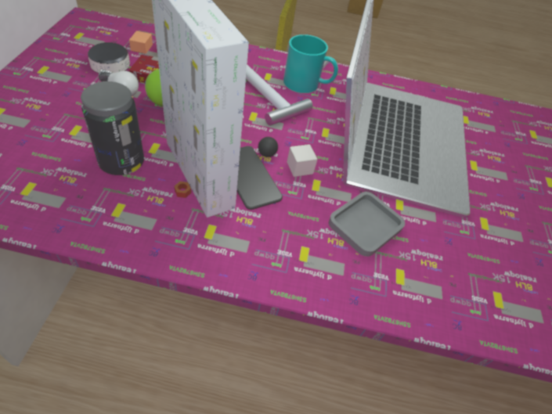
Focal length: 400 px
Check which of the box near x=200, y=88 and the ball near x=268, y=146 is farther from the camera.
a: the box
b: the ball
b

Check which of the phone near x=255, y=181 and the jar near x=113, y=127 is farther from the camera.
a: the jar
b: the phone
b

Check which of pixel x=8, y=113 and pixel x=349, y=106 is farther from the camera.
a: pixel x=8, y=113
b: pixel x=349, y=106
a

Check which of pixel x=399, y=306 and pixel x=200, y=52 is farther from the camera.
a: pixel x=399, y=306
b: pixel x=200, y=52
a

